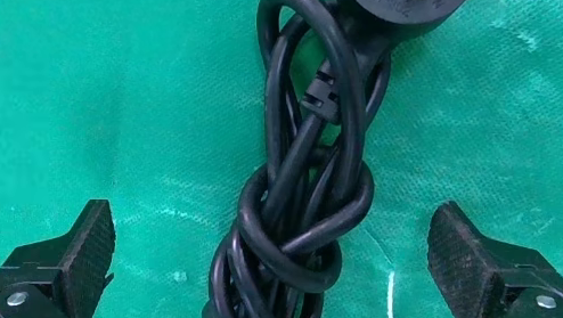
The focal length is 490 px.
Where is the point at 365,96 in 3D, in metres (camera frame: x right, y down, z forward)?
(0.024, -0.018, 0.147)

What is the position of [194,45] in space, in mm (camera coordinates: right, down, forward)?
(-29, -37, 159)

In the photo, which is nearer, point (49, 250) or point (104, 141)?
point (49, 250)

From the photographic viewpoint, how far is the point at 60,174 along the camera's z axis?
165 millimetres

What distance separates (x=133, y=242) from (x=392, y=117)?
9.9cm

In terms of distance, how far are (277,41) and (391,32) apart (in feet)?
0.103

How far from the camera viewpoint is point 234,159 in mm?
164

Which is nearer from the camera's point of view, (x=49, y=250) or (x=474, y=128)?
(x=49, y=250)

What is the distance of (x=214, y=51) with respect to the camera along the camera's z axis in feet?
0.522

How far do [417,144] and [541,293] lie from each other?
6.7cm

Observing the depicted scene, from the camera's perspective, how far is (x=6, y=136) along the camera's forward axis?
163 mm

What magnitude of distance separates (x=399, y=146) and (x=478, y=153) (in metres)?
0.025

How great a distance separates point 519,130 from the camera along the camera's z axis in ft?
0.541

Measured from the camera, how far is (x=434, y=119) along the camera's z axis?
165 mm

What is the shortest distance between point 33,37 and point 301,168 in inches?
3.96

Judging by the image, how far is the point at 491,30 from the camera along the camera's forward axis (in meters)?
0.160

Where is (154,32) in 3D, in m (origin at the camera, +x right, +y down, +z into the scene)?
(-0.042, -0.041, 0.158)

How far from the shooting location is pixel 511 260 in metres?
0.125

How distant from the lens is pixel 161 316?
0.176m

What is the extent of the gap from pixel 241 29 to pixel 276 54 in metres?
0.023

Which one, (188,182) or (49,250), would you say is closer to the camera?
(49,250)
